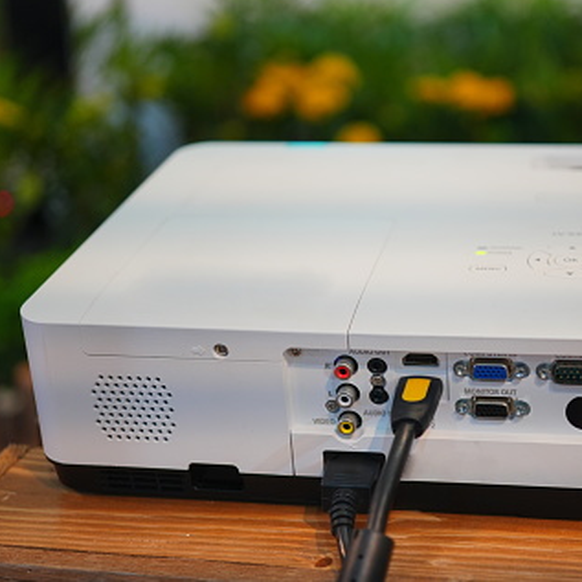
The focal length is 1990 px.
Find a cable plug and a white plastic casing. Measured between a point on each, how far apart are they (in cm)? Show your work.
Cable plug: pixel (347, 489), depth ≈ 83.0 cm
White plastic casing: pixel (425, 281), depth ≈ 85.0 cm
Difference in the image plane ≈ 9.2 cm
Depth difference = 85.0 - 83.0 = 2.0 cm
Straight-line distance = √(difference in the image plane² + depth difference²) = √(9.2² + 2.0²) = 9.4 cm
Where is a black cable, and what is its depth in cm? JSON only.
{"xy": [390, 478], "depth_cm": 80.1}
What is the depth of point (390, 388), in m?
0.831
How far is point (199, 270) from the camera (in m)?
0.872
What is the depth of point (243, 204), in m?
0.951
